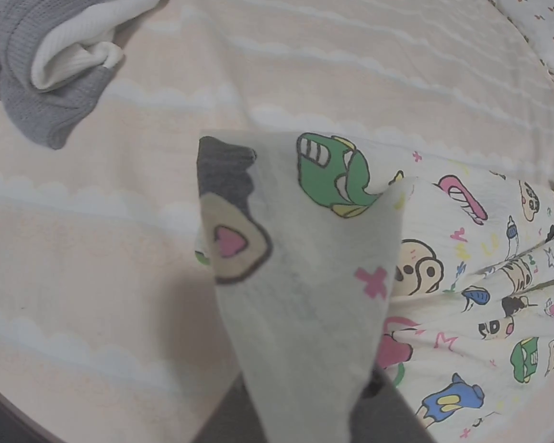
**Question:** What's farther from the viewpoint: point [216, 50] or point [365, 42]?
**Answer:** point [365, 42]

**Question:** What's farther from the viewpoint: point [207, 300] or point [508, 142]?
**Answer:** point [508, 142]

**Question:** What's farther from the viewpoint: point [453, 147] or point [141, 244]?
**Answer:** point [453, 147]

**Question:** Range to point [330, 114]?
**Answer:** ~16 cm

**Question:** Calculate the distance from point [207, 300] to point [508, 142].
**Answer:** ~34 cm

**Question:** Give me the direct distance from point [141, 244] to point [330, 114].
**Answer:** ~14 cm

